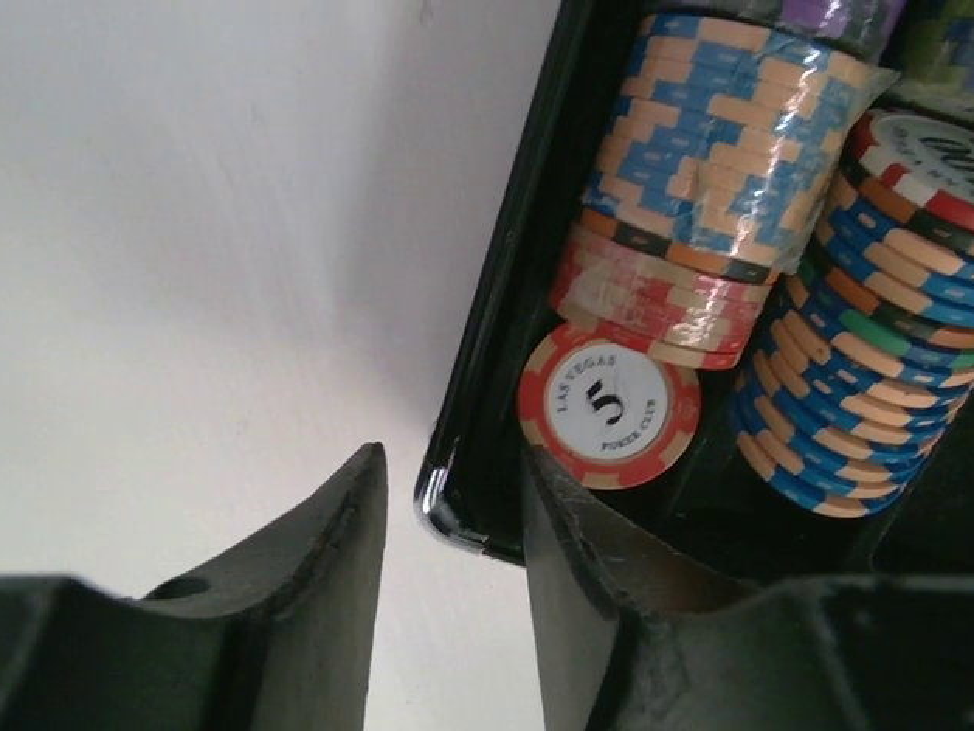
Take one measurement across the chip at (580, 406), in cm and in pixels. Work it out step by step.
Real size ≈ 3.9 cm
Endpoints: (520, 383), (687, 448)
Size in the image = √((687 − 520)² + (448 − 383)²) = 179 px
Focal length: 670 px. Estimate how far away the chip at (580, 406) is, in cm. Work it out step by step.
Distance from the camera = focal length × real size ÷ size in the image = 670 × 3.9 ÷ 179 = 14.6 cm
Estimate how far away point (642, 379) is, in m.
0.143
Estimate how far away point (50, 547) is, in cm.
21.5
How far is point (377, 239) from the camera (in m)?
0.164
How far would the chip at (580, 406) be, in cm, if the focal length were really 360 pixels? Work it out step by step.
Distance from the camera = focal length × real size ÷ size in the image = 360 × 3.9 ÷ 179 = 7.8 cm
